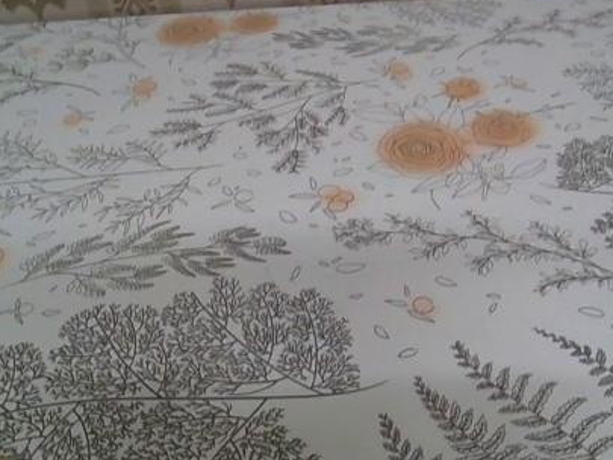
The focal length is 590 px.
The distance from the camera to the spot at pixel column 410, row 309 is 211 millimeters.
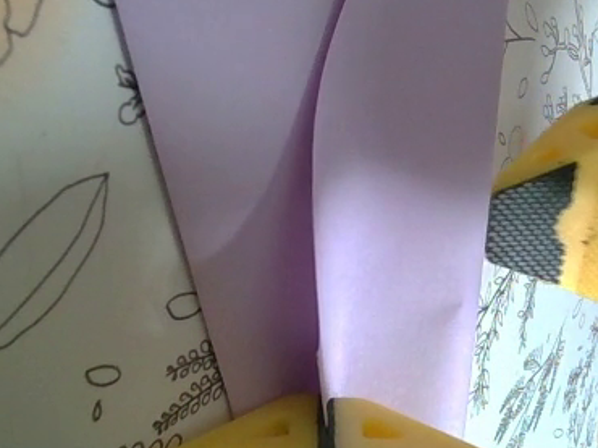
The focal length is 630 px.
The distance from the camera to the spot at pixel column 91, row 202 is 65 millimeters.
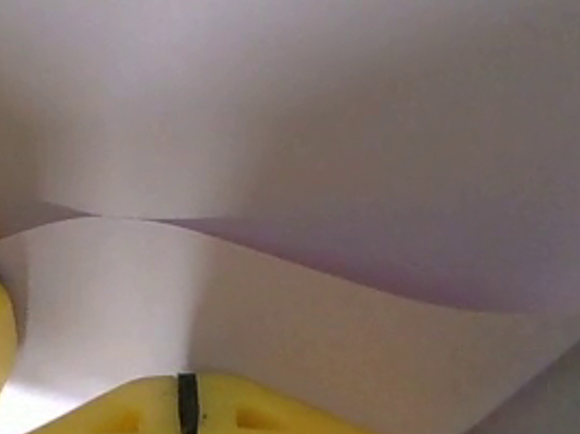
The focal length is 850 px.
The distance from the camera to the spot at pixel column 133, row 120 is 88 millimeters.
